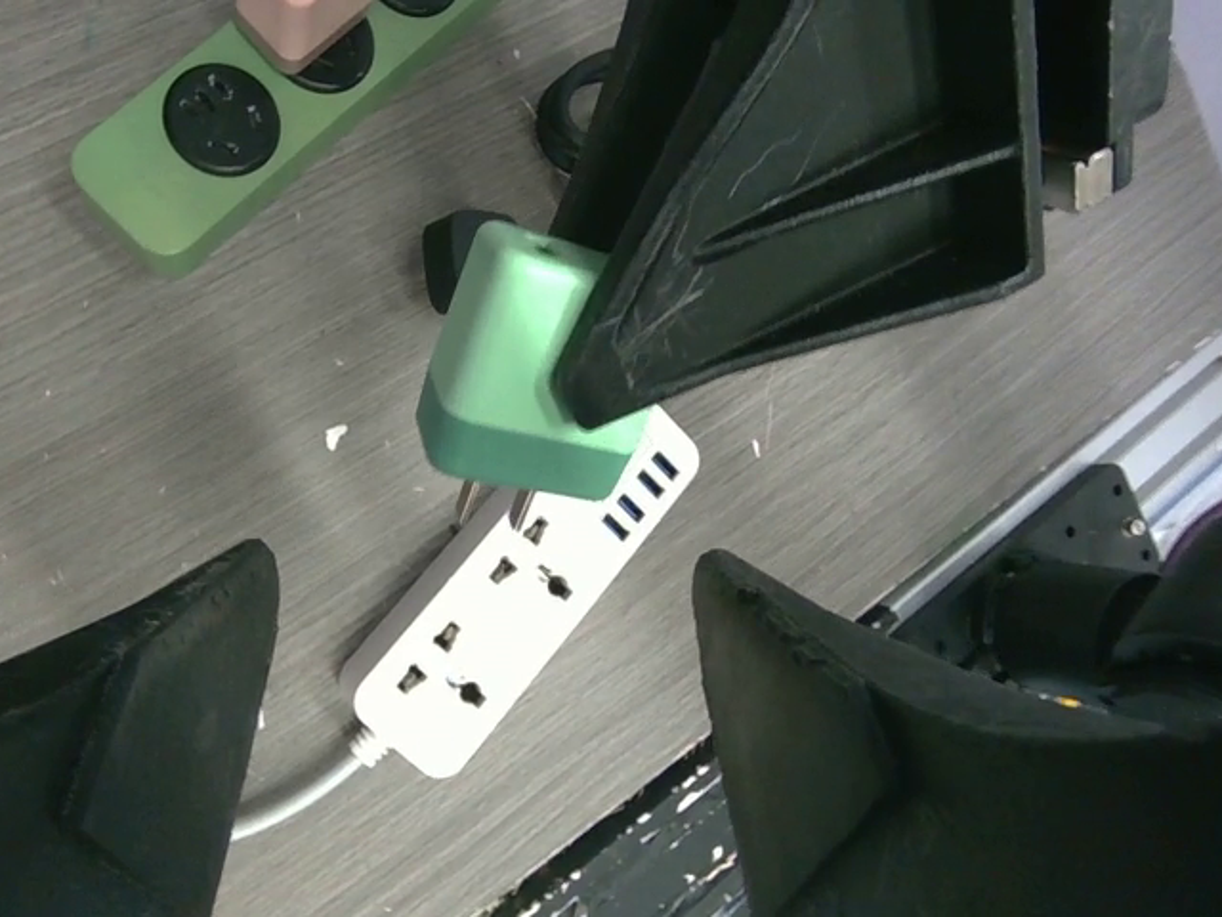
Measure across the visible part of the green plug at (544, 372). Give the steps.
True span: about 4.6 cm
Endpoints: (508, 485), (584, 249)
Span in pixels = sqrt((584 - 508)^2 + (485 - 249)^2) = 248 px
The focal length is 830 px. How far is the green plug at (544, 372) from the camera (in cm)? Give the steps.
Depth = focal length * true span / span in pixels = 830 * 4.6 / 248 = 15.4 cm
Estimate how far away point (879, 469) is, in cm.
38.7
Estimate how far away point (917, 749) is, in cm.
7.1
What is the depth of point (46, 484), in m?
0.28
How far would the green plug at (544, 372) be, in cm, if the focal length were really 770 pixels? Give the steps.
Depth = focal length * true span / span in pixels = 770 * 4.6 / 248 = 14.3 cm
